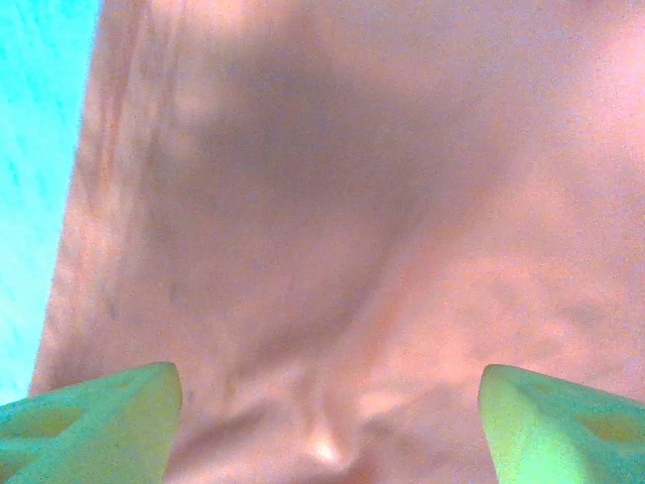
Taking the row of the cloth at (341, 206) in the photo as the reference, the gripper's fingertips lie below it.
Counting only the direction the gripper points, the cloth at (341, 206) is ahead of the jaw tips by 0.104 m.
